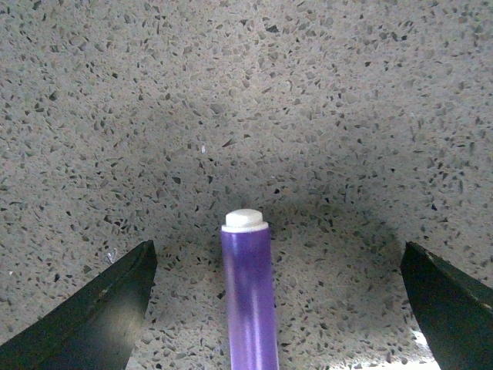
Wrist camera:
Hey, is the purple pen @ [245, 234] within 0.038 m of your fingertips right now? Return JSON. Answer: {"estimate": true}
